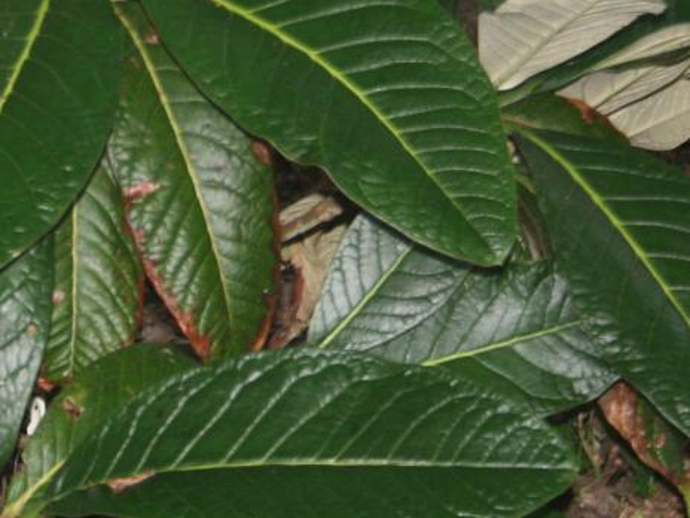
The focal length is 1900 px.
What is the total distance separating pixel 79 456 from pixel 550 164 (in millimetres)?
659

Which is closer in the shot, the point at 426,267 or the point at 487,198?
the point at 487,198

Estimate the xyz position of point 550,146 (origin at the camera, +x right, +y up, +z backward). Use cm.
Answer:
(24, 13, -231)

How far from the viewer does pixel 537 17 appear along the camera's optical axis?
2157mm

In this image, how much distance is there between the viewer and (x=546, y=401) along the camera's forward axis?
2330 millimetres

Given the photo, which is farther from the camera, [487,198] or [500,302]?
[500,302]

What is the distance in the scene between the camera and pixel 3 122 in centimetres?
187

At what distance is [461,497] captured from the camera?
79.5 inches

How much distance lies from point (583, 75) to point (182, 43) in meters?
0.63

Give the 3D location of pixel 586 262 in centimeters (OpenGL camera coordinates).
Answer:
(28, 0, -224)

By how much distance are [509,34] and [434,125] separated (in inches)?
12.5

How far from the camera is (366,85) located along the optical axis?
6.40ft

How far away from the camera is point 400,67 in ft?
6.43

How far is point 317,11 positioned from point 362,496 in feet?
1.67

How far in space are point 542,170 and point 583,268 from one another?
0.44 feet

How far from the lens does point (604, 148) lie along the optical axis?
231cm

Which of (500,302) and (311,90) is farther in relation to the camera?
(500,302)

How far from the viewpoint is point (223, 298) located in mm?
2125

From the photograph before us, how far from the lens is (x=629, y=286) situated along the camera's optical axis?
224 centimetres

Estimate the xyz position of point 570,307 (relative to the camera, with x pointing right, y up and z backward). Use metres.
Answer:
(0.27, -0.06, -2.33)

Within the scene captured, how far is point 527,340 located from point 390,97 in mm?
510
